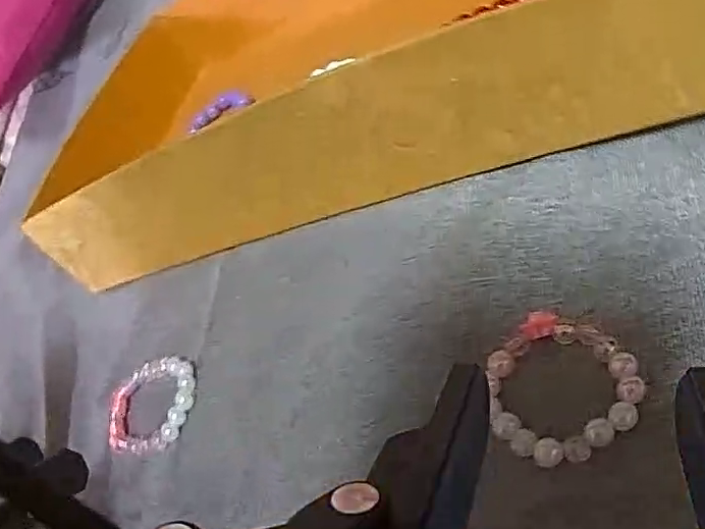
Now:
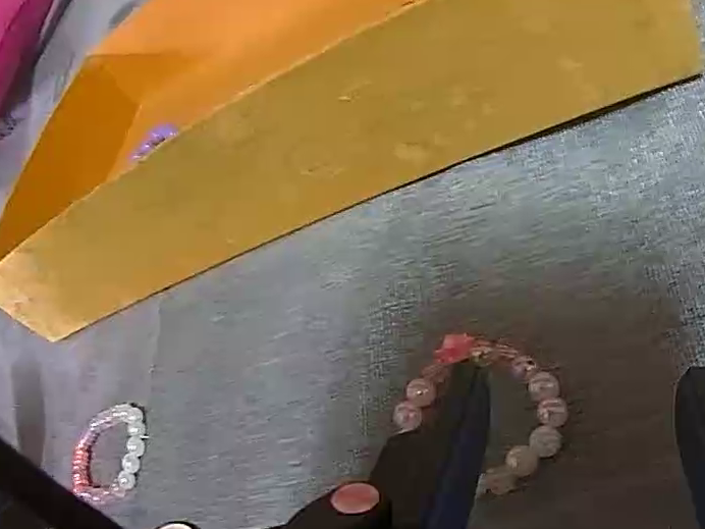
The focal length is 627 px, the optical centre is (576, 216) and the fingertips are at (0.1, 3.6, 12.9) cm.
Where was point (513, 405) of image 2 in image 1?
[592, 381]
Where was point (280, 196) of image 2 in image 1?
[359, 170]
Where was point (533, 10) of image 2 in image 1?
[637, 21]
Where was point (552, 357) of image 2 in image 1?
[631, 340]
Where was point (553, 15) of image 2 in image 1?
[655, 28]
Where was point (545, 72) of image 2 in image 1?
[640, 79]
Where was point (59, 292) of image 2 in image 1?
[113, 241]
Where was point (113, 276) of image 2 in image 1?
[173, 231]
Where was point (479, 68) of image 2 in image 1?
[576, 69]
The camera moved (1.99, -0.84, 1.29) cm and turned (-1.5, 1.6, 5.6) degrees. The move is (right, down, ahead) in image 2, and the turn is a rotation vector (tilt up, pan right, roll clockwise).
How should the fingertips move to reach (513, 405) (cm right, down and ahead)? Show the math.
Match in image 1: (592, 381)
Lens distortion: small
Corrected for the turn = (592, 381) rotated by (1.5, -1.6, -5.6) degrees = (590, 362)
Shift in x = 590 - 513 = 77 px
Pixels from centre = 590 - 576 = 14 px
Depth = (focal length * move right - pixels from centre * move ahead) / shift = (627 * 1.99 - 14 * 1.29) / 77 = (1247.73 - 18.06) / 77 = 1229.67 / 77 = 16.0 cm
Right of the camera ~ -1.7 cm
Down from the camera ~ 5.0 cm
Offset = (right, down, depth) - fingertips = (-1.7, 5.0, 16.0) - (0.1, 3.6, 12.9) = (-1.8, 1.4, 3.1) cm
If I closed now, would that point be between the fingertips? no
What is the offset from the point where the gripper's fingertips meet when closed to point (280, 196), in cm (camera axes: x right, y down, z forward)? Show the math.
Match in image 1: (359, 170)
Lens distortion: too large to triangulate
Depth by eye ~ 20.2 cm
Right of the camera ~ -10.4 cm
Down from the camera ~ -0.7 cm
Offset = (right, down, depth) - fingertips = (-10.4, -0.7, 20.2) - (0.1, 3.6, 12.9) = (-10.5, -4.3, 7.3) cm
If I closed now, would that point be between the fingertips? no
